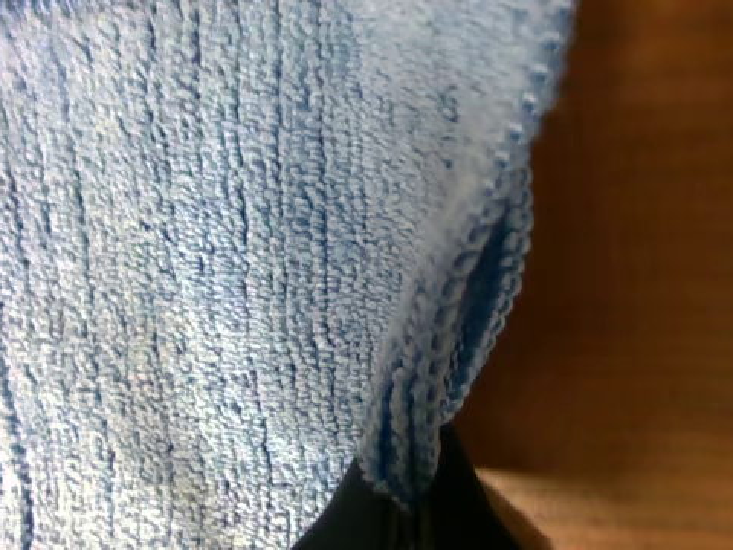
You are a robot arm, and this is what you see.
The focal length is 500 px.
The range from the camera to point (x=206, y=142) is 0.09 meters.
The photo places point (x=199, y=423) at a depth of 0.11 meters.
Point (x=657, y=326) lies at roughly 0.08 meters from the camera.
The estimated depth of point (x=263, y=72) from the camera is 0.09 meters.
